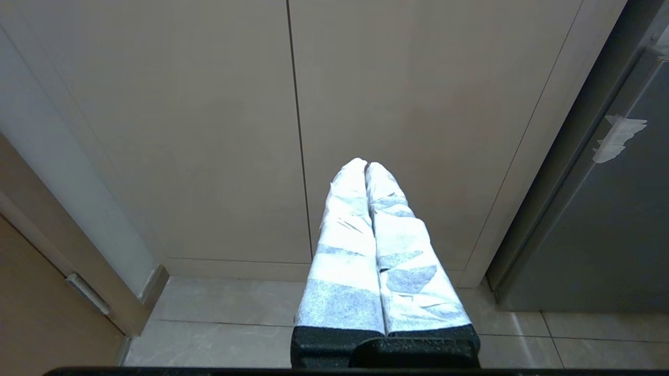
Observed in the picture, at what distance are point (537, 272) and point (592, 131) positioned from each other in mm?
409

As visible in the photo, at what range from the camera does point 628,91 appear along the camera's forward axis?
0.617 meters

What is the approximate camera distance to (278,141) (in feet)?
2.834

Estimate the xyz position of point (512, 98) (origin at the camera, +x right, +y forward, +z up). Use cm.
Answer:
(38.0, 72.4, 20.3)

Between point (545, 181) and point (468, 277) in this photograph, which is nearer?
point (545, 181)

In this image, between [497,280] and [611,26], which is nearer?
[611,26]

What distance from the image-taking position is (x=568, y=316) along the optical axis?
104.7cm

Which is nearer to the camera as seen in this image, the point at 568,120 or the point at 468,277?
the point at 568,120

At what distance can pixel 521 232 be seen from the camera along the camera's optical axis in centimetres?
93.4

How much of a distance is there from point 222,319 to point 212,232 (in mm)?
317

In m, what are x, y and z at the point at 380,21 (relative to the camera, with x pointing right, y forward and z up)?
(0.087, 0.648, 0.328)

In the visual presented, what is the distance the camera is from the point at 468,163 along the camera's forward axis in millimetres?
840

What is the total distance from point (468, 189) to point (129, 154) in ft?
3.035

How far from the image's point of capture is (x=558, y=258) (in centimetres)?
87.8

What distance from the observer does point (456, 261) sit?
109.7 cm

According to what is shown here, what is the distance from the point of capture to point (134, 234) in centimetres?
116.5

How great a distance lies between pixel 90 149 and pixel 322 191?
25.73 inches
